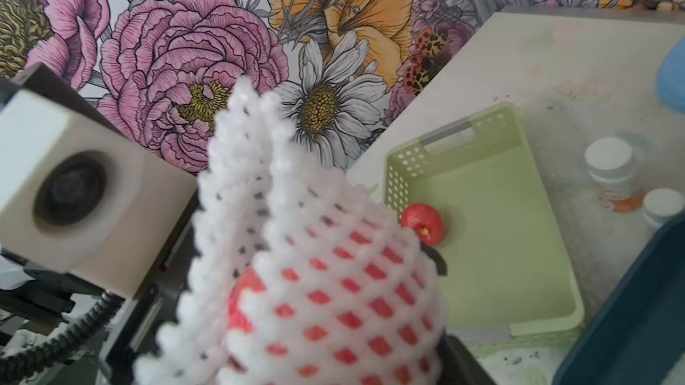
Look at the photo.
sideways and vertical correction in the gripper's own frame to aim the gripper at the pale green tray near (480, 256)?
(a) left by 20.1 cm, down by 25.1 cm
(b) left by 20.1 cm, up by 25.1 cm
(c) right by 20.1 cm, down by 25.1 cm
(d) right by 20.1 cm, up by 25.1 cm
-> (c) right by 20.1 cm, down by 25.1 cm
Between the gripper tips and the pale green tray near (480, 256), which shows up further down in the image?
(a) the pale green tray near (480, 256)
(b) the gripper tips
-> (b) the gripper tips
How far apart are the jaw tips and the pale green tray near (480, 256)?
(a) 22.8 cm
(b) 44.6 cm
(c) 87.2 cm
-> (b) 44.6 cm
